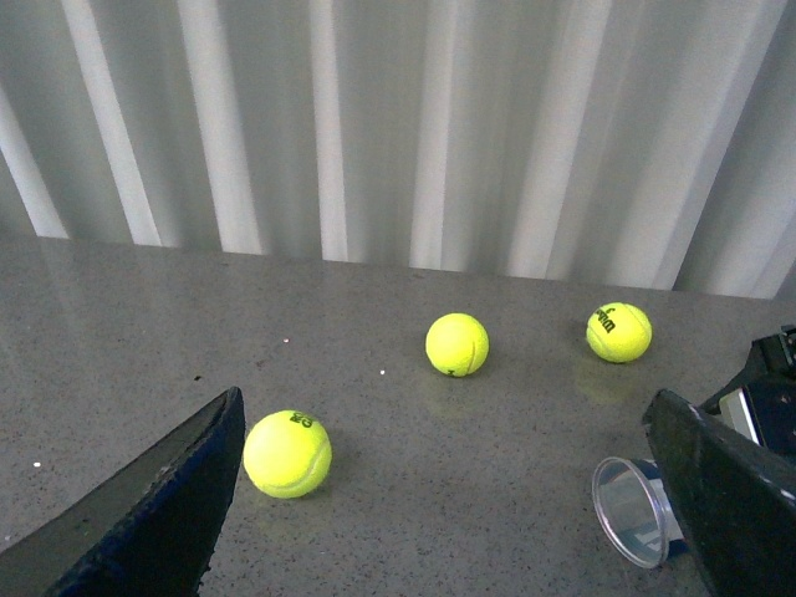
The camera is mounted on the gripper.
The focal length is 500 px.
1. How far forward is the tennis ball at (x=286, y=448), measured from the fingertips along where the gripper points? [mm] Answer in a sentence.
Ignoring sideways offset, the tennis ball at (x=286, y=448) is ahead of the fingertips along the tool axis by 189mm.
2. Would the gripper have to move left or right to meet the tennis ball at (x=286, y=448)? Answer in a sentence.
Horizontally, the tennis ball at (x=286, y=448) is offset from the gripper to the left.
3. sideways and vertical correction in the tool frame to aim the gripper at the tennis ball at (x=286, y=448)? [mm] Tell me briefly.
You'd move 91mm to the left and 206mm down.
